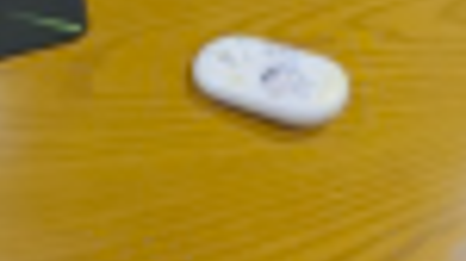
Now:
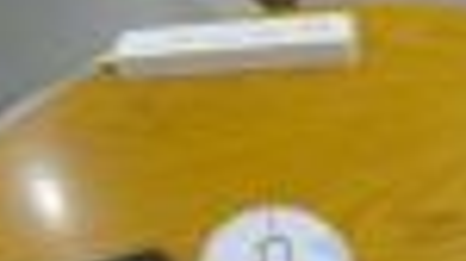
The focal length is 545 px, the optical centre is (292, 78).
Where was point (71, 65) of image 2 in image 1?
out of view
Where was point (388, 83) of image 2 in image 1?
out of view
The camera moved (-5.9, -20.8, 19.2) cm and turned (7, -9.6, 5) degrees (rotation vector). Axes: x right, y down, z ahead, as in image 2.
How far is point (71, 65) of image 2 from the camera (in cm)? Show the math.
Match in image 1: out of view, so can't triangulate
Depth by eye ≈ 105.7 cm
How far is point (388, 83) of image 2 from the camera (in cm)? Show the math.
Match in image 1: out of view, so can't triangulate
Depth by eye ≈ 49.6 cm
